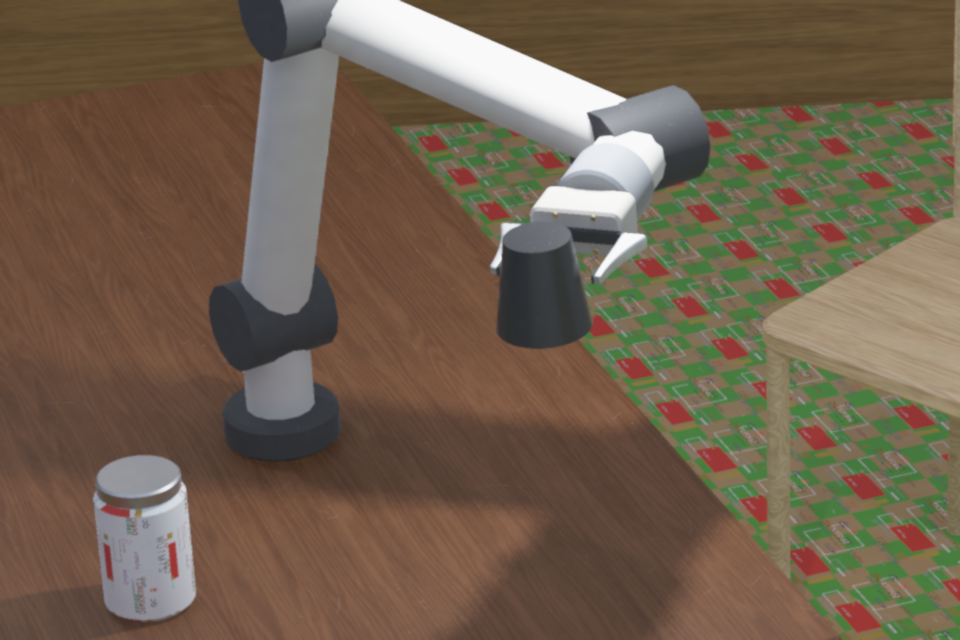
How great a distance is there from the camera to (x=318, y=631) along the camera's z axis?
296.9 cm

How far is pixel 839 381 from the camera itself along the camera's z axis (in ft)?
16.224

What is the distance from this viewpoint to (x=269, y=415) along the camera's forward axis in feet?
10.671

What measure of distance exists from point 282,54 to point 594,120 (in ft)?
0.921

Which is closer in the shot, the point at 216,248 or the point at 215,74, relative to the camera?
the point at 216,248

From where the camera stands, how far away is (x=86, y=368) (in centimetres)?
344.7

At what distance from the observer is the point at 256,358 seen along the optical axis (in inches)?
125.87

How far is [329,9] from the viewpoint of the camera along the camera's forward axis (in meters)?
2.963

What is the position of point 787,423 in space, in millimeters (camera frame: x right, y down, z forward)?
(379, 127, 4149)

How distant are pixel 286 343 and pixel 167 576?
324 mm

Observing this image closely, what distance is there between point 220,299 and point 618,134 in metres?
0.488

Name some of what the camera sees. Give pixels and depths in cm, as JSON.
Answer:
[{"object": "jar", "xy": [144, 538], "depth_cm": 295.1}]

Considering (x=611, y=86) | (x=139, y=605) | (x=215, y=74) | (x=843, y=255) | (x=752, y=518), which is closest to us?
(x=139, y=605)

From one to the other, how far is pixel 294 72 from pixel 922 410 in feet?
6.700

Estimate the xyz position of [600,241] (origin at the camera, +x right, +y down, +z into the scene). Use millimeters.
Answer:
(101, -66, 2835)

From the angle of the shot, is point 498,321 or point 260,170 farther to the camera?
point 260,170

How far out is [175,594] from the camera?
9.802ft

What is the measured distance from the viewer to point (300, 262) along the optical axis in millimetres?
3162
